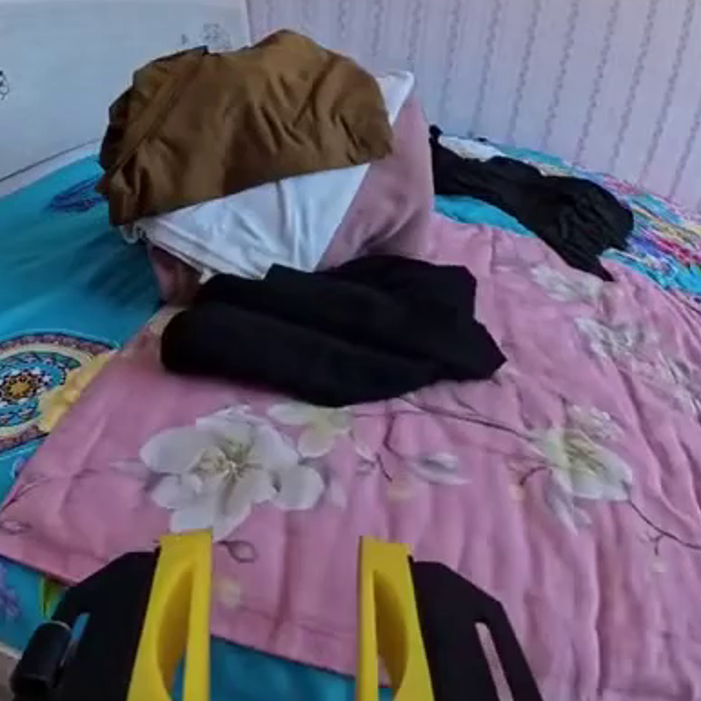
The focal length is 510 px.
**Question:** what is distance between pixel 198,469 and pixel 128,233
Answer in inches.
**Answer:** around 21.6 inches

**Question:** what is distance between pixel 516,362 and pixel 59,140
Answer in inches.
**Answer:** around 41.7 inches

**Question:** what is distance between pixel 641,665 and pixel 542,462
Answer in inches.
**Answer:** around 7.7 inches

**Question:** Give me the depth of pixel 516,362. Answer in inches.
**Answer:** around 22.7 inches

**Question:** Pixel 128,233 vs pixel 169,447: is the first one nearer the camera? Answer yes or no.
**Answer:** no

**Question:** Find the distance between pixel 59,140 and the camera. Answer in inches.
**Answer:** around 40.5 inches

